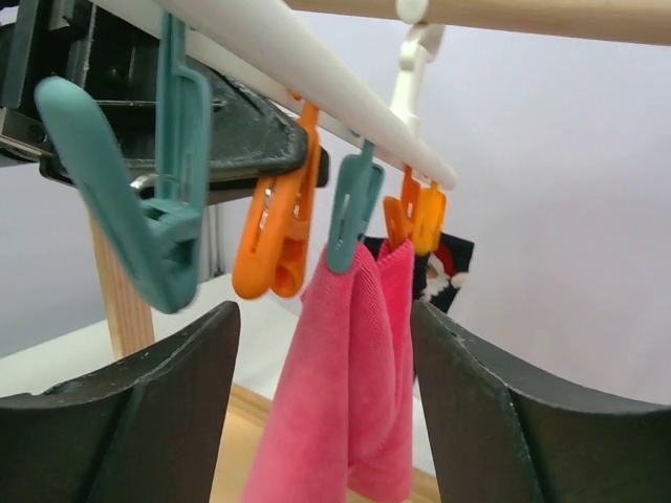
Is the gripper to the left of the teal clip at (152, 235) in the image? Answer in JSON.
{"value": false}
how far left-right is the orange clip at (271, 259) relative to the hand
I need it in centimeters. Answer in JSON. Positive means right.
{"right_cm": -1.7}
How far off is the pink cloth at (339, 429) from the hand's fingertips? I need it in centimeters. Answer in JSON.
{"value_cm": 13.4}
